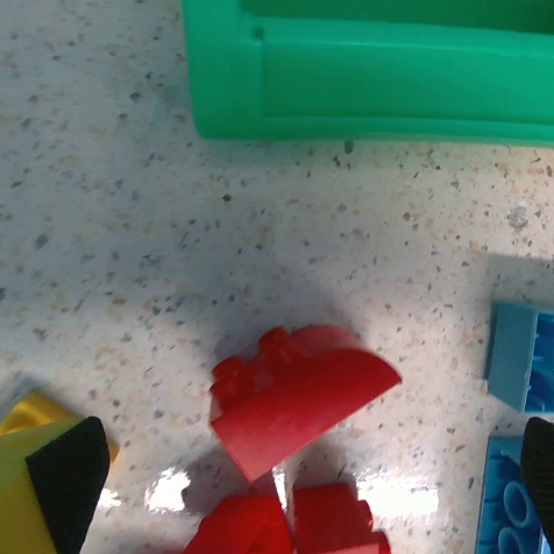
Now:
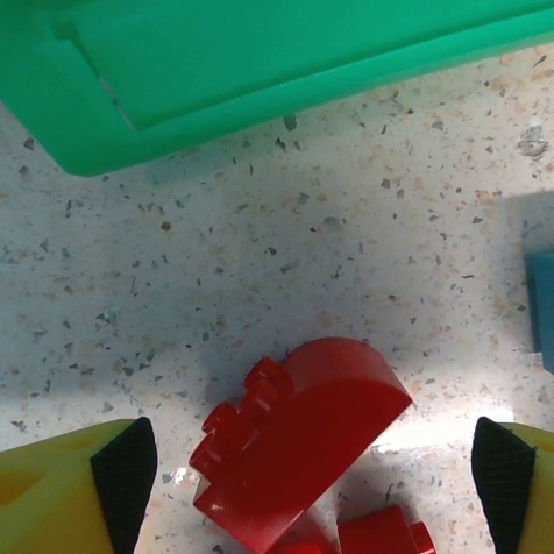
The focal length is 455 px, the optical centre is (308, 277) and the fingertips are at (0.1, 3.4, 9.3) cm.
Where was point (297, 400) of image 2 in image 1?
[313, 359]
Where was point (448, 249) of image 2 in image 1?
[439, 280]
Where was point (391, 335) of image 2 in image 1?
[379, 337]
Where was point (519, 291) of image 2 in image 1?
[482, 327]
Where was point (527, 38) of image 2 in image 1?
[540, 141]
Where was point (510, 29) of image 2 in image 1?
[534, 130]
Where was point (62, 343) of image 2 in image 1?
[105, 271]
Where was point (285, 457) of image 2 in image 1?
[293, 401]
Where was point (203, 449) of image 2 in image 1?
[223, 384]
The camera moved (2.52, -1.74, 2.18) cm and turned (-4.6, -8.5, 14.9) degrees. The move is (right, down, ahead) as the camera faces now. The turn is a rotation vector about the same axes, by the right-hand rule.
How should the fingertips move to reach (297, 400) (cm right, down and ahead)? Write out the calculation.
In image 1: (313, 359)
Lens distortion: small
With the camera's turn undone = (313, 359) rotated by (4.6, 8.5, -14.9) degrees = (396, 310)
Disparity in x = 396 - 297 = 99 px
Pixels from centre = 396 - 308 = 88 px
Depth = (focal length × move right - pixels from centre × move ahead) / disparity = (455 × 2.52 - 88 × 2.18) / 99 = (1146.6 - 191.84) / 99 = 954.76 / 99 = 9.6 cm
Right of the camera = (x - centre x) × depth / focal length = (297 - 308) × 9.6 / 455 = -0.2 cm
Down from the camera = (y - centre y) × depth / focal length = (400 - 277) × 9.6 / 455 = 2.6 cm
From the fingertips = (right, down, depth) - fingertips = (-0.2, 2.6, 9.6) - (0.1, 3.4, 9.3) = (-0.3, -0.8, 0.3) cm
Would the fingertips close on that exact spot? maybe
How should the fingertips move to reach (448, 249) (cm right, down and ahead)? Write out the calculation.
In image 1: (439, 280)
Lens distortion: small
With the camera's turn undone = (439, 280) rotated by (4.6, 8.5, -14.9) degrees = (507, 198)
Disparity in x = 507 - 448 = 59 px
Pixels from centre = 507 - 308 = 199 px
Depth = (focal length × move right - pixels from centre × move ahead) / disparity = (455 × 2.52 - 199 × 2.18) / 59 = (1146.6 - 433.82) / 59 = 712.78 / 59 = 12.1 cm
Right of the camera = (x - centre x) × depth / focal length = (448 - 308) × 12.1 / 455 = 3.7 cm
Down from the camera = (y - centre y) × depth / focal length = (249 - 277) × 12.1 / 455 = -0.7 cm
From the fingertips = (right, down, depth) - fingertips = (3.7, -0.7, 12.1) - (0.1, 3.4, 9.3) = (3.6, -4.1, 2.8) cm
Would the fingertips close on that exact spot? no
